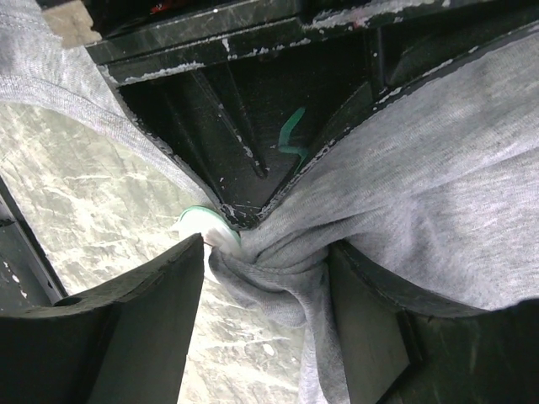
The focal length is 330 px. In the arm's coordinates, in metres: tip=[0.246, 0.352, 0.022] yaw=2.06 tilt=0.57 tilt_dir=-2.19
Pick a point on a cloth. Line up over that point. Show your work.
Cloth: at (429, 187)
Where the gripper would land: (264, 241)
Offset right in the picture ≈ 0.063 m
Offset up in the picture ≈ 0.035 m
Picture right, in the arm's axes = (cos(yaw), sin(yaw)) = (cos(2.06), sin(2.06)) = (-0.470, 0.883)
Picture up, in the arm's axes = (-sin(yaw), cos(yaw)) = (-0.883, -0.470)
Move = offset right * picture right + offset up * picture up = 0.063 * (-0.470, 0.883) + 0.035 * (-0.883, -0.470) = (-0.061, 0.039) m
Target = tip + move = (0.246, 0.352) + (-0.061, 0.039) = (0.185, 0.391) m
Distance to move = sqrt((-0.061)^2 + 0.039^2) = 0.072 m
Lined up before the move (within 0.02 m)? 0.072 >= 0.02, so no
